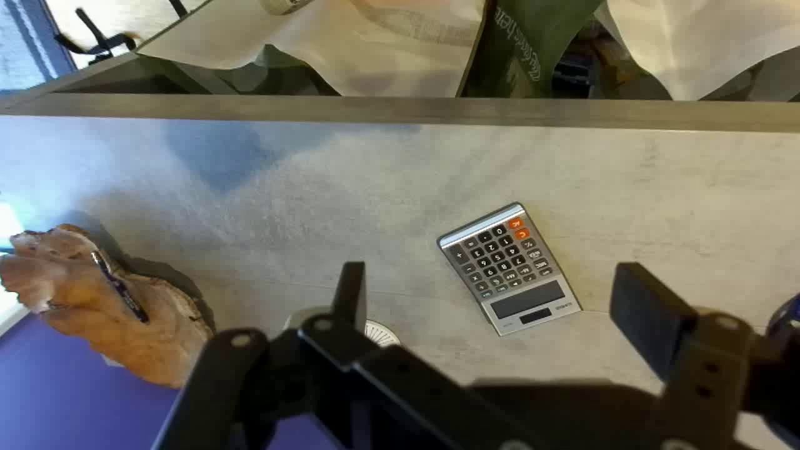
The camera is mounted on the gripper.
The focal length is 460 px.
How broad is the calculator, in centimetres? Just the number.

10

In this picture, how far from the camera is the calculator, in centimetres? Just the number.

49

